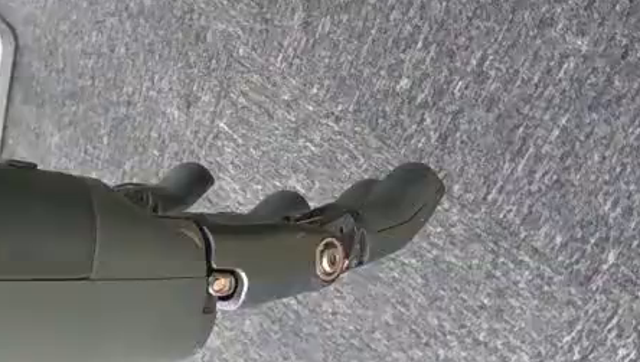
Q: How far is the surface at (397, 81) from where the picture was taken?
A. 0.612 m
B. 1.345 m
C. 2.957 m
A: A. 0.612 m
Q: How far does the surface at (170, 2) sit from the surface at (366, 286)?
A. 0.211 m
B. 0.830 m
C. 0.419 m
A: C. 0.419 m
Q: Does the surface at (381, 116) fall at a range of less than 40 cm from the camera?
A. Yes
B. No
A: B. No
